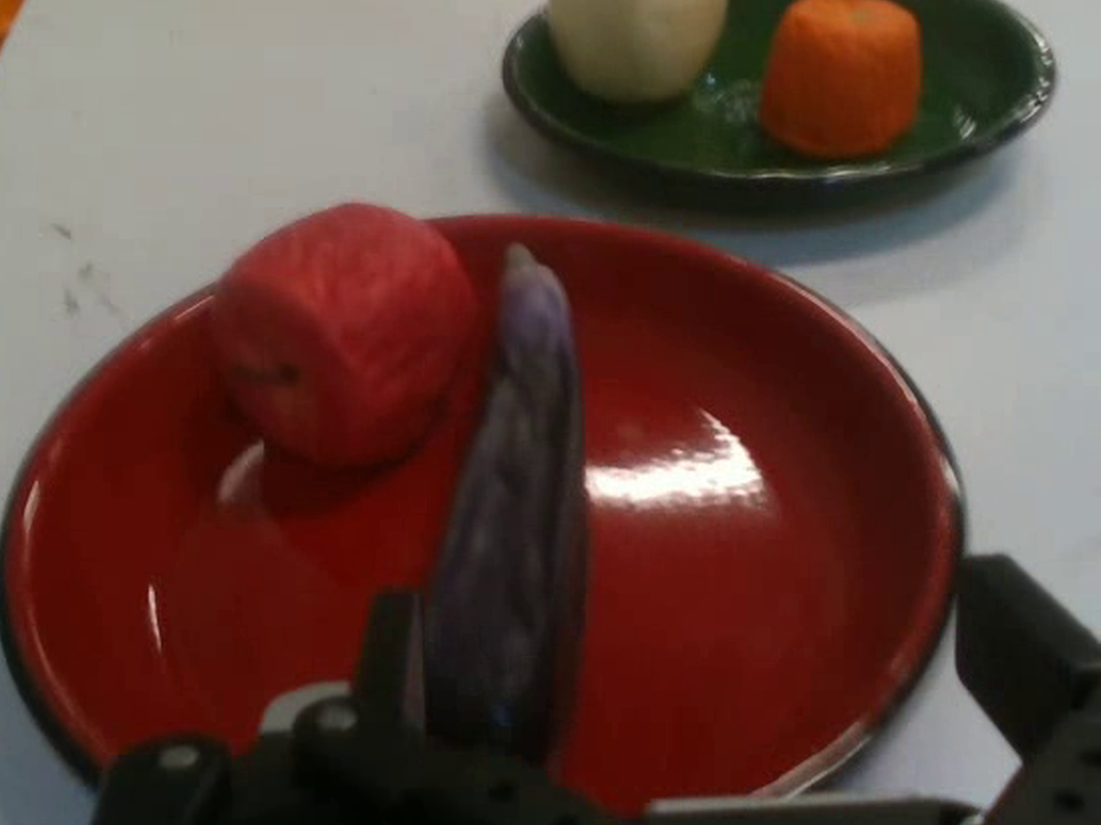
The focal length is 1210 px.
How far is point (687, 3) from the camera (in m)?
0.503
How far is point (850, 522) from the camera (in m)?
0.325
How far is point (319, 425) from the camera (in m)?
0.347
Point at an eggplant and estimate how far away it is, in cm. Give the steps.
Location: (512, 520)
Endpoints: (454, 494), (586, 515)
Size in the image = √((586 - 454)² + (515 - 494)²) = 134 px
Actual size ≈ 3.3 cm
Distance from the camera = focal length · actual size / size in the image = 1210 · 3.3 / 134 = 29.8 cm
